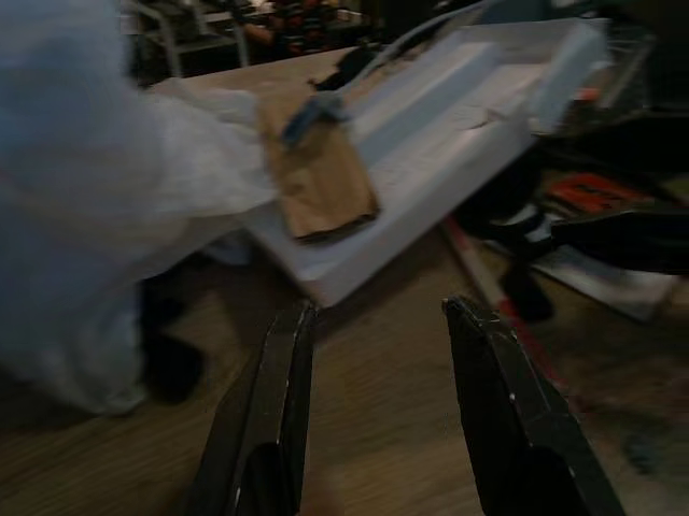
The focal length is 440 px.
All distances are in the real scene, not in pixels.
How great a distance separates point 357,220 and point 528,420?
127 millimetres

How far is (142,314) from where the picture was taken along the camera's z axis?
0.660 feet

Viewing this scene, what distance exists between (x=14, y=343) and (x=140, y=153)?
0.249 feet

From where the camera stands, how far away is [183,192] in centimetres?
14.4

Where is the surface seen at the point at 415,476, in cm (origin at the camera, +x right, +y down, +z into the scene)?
(2.1, 7.3, 14.6)

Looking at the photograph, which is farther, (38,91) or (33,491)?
(33,491)

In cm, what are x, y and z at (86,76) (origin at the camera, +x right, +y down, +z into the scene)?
(-6.4, -4.4, 10.5)

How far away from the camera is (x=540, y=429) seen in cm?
6.6

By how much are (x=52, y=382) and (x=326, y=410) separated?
9.6 cm

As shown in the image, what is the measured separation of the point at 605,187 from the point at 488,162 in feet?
0.45

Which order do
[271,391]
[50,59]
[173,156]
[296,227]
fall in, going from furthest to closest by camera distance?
[296,227] > [173,156] > [50,59] > [271,391]

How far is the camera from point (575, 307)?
0.677 ft

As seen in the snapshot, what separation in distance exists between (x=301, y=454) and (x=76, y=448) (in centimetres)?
12.5

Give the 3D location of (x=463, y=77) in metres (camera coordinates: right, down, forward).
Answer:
(0.062, -0.098, 0.241)

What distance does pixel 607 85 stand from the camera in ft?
0.84

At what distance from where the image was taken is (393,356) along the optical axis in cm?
18.4

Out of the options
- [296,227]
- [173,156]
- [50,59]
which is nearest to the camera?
[50,59]

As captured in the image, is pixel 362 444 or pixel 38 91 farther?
pixel 362 444

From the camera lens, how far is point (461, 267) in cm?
22.9

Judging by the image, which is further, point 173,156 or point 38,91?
point 173,156

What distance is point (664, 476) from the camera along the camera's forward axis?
0.15 meters

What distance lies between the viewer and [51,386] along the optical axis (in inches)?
5.95

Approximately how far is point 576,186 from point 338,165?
0.17m
